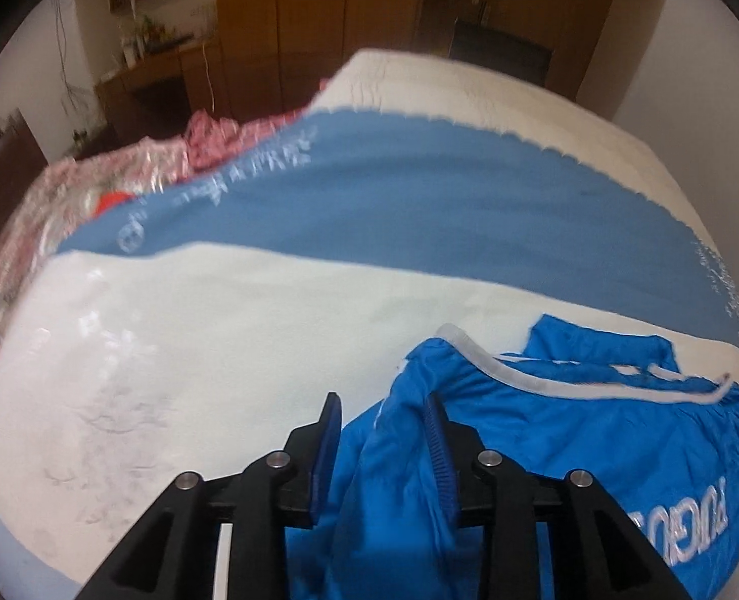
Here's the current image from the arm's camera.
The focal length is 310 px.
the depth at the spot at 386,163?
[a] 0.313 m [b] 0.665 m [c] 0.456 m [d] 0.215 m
a
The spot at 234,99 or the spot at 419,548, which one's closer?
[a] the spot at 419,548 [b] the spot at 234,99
a
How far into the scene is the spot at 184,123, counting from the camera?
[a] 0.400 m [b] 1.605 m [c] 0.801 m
b
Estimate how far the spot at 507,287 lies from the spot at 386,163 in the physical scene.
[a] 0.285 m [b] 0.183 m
b
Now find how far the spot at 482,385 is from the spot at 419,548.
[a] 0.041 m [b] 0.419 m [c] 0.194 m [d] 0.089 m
d
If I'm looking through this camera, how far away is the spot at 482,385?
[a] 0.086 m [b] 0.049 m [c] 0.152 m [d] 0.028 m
c
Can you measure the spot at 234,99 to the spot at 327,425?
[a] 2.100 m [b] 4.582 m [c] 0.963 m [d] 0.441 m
a
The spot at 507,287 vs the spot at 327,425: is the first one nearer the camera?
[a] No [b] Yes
a
